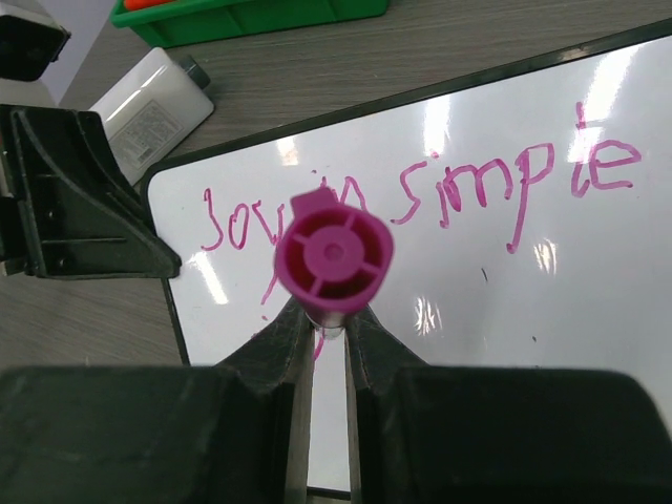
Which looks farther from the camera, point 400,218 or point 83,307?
point 83,307

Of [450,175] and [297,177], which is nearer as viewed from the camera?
[450,175]

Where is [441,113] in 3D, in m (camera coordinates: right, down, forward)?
(0.044, -0.058, 0.173)

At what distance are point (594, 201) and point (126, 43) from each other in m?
0.664

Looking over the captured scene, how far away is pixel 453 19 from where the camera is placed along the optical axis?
37.0 cm

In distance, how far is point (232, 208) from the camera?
22.3cm

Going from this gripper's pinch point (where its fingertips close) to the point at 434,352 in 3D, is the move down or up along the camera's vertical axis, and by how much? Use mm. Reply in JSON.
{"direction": "down", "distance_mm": 30}

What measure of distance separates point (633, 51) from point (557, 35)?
21.4 cm

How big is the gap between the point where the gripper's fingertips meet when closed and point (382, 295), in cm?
5.6

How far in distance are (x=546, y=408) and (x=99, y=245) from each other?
268mm

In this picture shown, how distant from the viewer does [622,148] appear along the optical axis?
0.153 m

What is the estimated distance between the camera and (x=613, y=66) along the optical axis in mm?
148

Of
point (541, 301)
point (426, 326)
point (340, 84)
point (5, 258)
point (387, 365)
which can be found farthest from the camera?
point (340, 84)

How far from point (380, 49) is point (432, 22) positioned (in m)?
0.052

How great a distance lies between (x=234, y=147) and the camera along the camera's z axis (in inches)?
8.48

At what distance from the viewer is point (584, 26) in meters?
0.315

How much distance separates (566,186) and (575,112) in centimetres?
2.8

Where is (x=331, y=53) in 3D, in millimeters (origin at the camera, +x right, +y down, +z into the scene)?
(-6, -202, 417)

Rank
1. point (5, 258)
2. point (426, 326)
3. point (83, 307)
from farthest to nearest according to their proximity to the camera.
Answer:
point (83, 307), point (5, 258), point (426, 326)

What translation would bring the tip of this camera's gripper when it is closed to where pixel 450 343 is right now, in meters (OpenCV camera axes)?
(0.056, 0.025, 0.043)

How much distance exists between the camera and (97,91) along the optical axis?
0.579 meters

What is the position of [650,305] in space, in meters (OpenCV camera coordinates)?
(0.123, 0.021, 0.160)

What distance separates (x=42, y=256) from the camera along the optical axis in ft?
0.783

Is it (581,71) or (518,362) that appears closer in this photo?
(581,71)

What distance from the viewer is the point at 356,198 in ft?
0.641

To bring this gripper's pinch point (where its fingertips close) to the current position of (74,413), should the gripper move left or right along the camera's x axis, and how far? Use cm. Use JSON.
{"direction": "left", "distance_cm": 1.8}

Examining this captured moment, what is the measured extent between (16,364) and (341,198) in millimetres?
441
